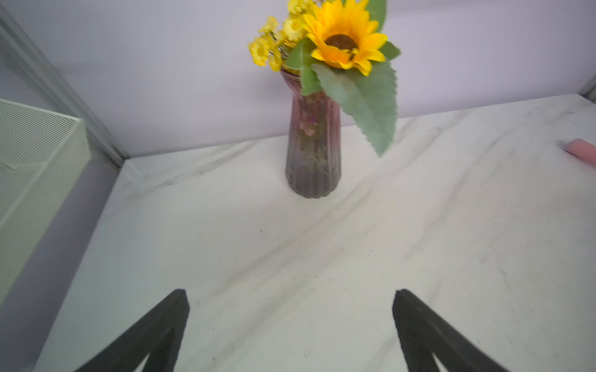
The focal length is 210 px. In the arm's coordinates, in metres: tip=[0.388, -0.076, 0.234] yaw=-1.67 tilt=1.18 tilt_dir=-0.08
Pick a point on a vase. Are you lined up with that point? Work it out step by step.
Vase: at (313, 160)
Going straight down, the gripper lands at: (302, 348)
Gap right in the picture ≈ 0.025 m
Gap up in the picture ≈ 0.216 m
Picture right, in the arm's axes = (cos(yaw), sin(yaw)) = (cos(-1.67), sin(-1.67)) = (-0.099, -0.995)
Picture up, in the arm's axes = (-sin(yaw), cos(yaw)) = (0.995, -0.099)
Move = gap right × picture right + gap up × picture up = 0.025 × (-0.099, -0.995) + 0.216 × (0.995, -0.099) = (0.212, -0.046) m
Goal = tip + move = (0.388, -0.076) + (0.212, -0.046) = (0.600, -0.122) m
Length of the move = √(0.212² + (-0.046)²) = 0.217 m
Lined up (within 0.02 m)? 0.217 ≥ 0.02, so no
